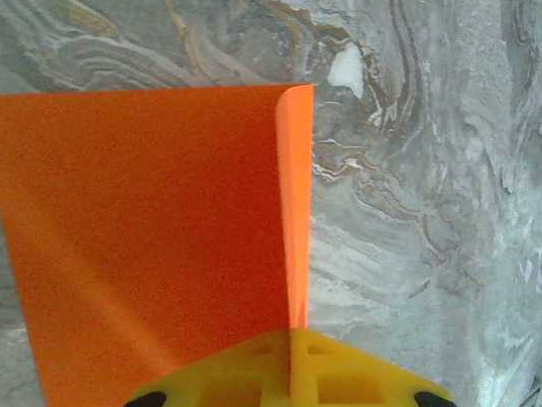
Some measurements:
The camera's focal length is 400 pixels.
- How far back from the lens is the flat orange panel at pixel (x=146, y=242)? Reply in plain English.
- Measured from the camera, the flat orange panel at pixel (x=146, y=242) is 0.100m away.
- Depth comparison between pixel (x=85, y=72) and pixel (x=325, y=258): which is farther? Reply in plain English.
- Of pixel (x=85, y=72) and pixel (x=325, y=258), the more distant from the viewpoint is pixel (x=325, y=258).
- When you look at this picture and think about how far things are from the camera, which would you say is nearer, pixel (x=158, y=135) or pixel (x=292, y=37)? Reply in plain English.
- Of pixel (x=158, y=135) and pixel (x=292, y=37), the shallower in depth is pixel (x=158, y=135).
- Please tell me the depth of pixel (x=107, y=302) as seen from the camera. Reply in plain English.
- Pixel (x=107, y=302) sits 0.102m from the camera.
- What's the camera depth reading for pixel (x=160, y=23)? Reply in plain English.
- The distance between the lens and pixel (x=160, y=23) is 0.100m.
